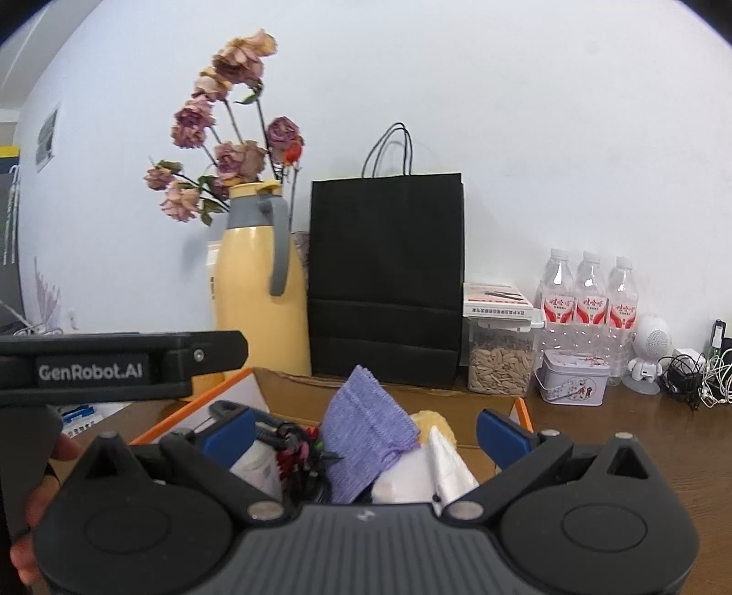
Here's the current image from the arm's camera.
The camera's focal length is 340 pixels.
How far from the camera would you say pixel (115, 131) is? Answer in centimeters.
It's roughly 79 cm from the lens.

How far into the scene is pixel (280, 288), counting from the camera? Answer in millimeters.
Depth: 428 mm.

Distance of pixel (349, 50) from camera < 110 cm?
yes

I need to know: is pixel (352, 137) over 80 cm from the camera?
no

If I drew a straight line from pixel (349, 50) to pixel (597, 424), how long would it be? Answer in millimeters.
About 804 mm apart.

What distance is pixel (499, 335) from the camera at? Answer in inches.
The depth is 18 in.

